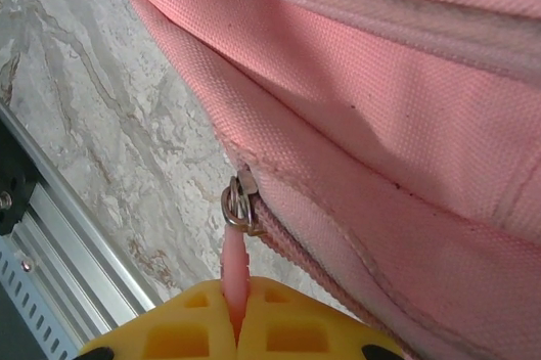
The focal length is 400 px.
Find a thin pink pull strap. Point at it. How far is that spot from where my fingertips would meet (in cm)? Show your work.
Where the fingertips would meet: pixel (236, 302), depth ≈ 9.3 cm
Thin pink pull strap: pixel (233, 268), depth ≈ 8.2 cm
Ahead = object depth - fingertip depth = 8.2 - 9.3 = -1.1 cm
Right of the fingertips ≈ -0.1 cm
Down from the fingertips ≈ -1.1 cm
Distance = √(ahead² + right² + down²) = √((-1.1)² + (-0.1)² + (-1.1)²) = 1.6 cm
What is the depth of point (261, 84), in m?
0.08
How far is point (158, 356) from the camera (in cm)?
7.0
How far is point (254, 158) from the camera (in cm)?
7.8
